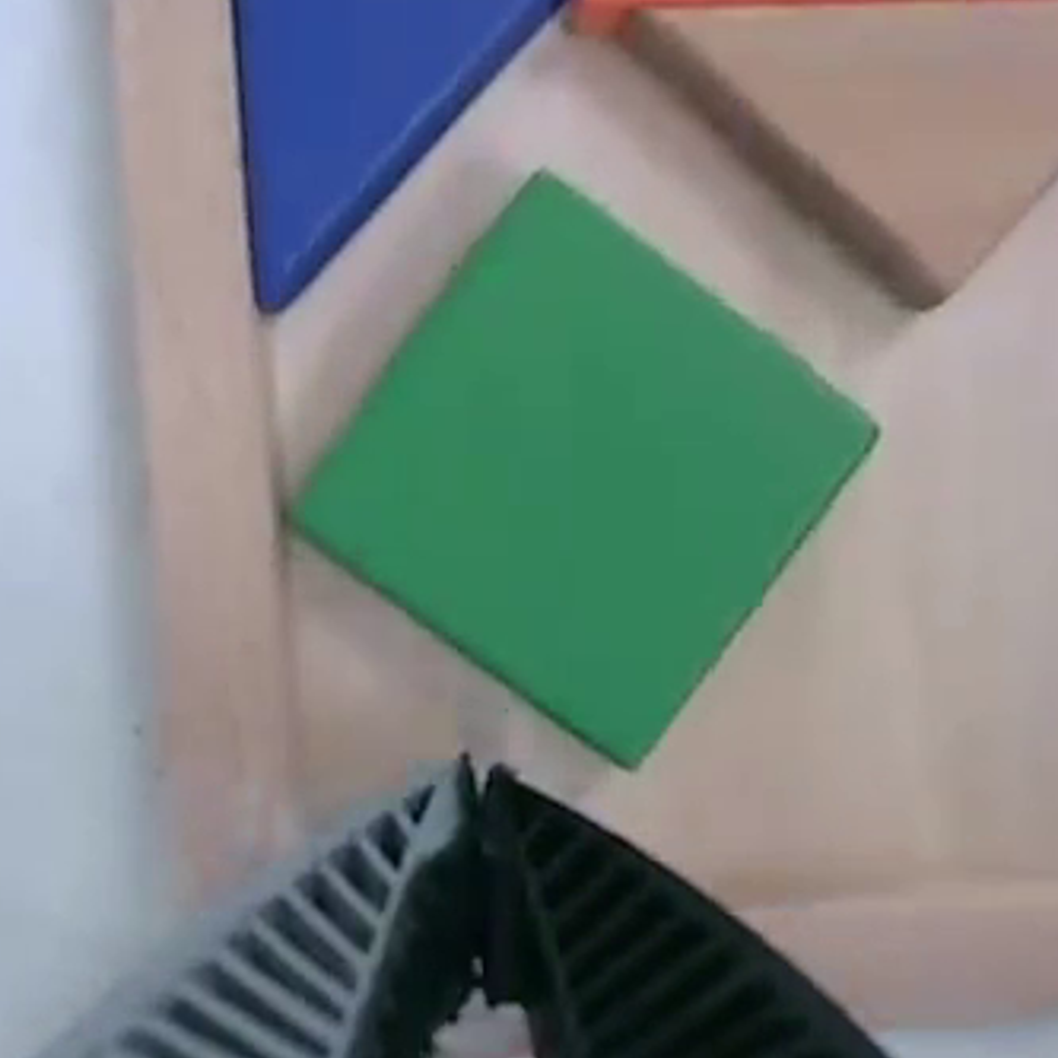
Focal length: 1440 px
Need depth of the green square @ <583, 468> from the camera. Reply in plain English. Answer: I'd say 11.7 centimetres.
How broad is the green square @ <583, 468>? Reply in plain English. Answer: 3.5 centimetres or so.
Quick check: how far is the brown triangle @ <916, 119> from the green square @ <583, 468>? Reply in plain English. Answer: Just about 3.9 centimetres.
